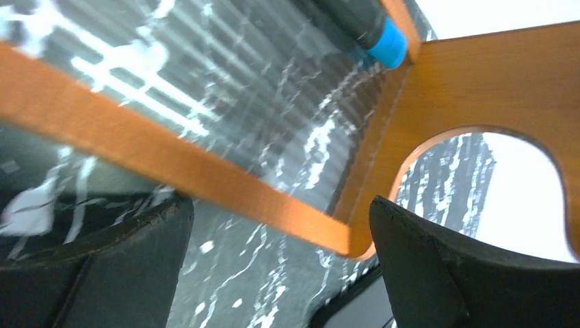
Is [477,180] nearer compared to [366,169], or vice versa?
[366,169]

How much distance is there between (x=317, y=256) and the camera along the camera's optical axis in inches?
9.21

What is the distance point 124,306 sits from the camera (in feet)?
0.285

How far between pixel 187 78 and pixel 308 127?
0.091m

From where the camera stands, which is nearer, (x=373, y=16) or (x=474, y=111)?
(x=373, y=16)

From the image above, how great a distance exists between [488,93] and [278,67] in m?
0.146

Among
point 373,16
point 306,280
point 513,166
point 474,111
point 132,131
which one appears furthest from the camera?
point 513,166

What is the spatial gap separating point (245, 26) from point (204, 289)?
146 millimetres

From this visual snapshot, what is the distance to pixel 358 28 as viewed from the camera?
180mm

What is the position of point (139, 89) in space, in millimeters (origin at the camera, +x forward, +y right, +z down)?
(126, -62, -33)

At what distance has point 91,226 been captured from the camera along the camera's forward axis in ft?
0.401

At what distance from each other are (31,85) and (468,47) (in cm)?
26.9

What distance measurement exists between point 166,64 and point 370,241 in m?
0.169

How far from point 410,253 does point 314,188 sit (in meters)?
0.120

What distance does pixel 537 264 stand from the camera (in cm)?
6.1

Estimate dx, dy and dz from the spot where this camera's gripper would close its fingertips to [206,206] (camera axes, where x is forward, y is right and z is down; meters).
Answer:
(0.009, -0.039, 0.003)

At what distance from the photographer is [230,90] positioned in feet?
0.513

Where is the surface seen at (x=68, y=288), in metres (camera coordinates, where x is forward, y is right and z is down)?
(0.064, -0.048, 0.027)

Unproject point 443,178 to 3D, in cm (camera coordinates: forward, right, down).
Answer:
(40.5, 21.9, 1.5)

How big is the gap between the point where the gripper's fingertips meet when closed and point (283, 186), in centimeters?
4.6

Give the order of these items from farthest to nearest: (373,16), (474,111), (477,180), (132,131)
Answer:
1. (477,180)
2. (474,111)
3. (373,16)
4. (132,131)

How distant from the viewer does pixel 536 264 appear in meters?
0.061

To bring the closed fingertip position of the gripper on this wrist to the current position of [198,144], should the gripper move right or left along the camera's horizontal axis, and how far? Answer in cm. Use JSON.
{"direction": "left", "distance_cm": 4.1}

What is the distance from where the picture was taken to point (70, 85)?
0.314ft

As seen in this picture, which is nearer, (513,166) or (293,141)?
(293,141)

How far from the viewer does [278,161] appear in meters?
0.189

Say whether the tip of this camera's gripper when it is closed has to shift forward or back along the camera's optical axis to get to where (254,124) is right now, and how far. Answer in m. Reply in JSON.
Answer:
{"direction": "forward", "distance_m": 0.022}
